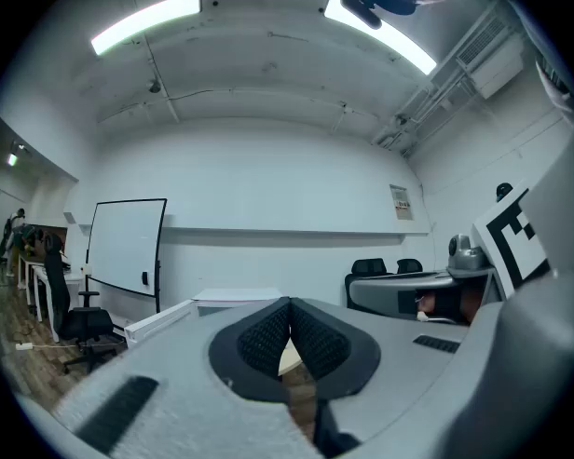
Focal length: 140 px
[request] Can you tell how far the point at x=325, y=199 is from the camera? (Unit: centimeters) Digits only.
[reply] 149
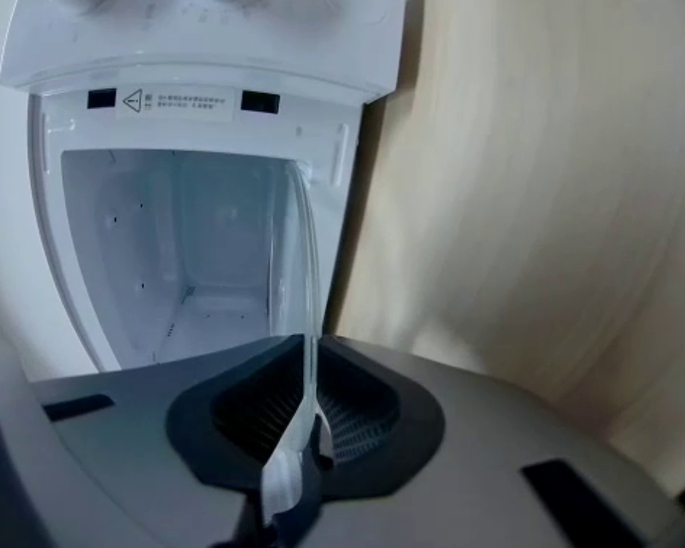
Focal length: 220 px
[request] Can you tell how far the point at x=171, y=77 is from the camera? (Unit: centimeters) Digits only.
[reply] 7
